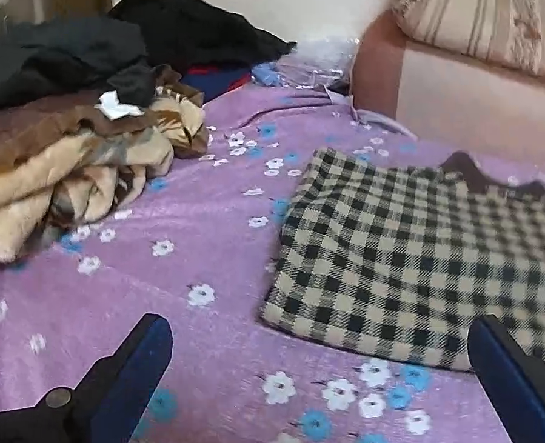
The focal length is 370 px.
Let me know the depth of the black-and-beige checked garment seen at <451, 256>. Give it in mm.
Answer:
I'd estimate 316 mm.
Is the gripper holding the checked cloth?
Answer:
No, the checked cloth is lying on the flowered cover.
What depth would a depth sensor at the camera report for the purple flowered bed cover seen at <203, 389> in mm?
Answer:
Roughly 253 mm.
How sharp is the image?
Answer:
Slightly soft and blurry
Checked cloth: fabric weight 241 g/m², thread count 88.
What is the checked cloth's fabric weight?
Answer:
The checked cloth's fabric weight is 241 g/m².
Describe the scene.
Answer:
A black-and-cream checked cloth item lies spread out on a purple cover with white and blue flowers. A heap of brown, tan and black fabric sits on the left, and a striped cushion is at the top right. Two dark gripper fingers show at the lower left and right edges.
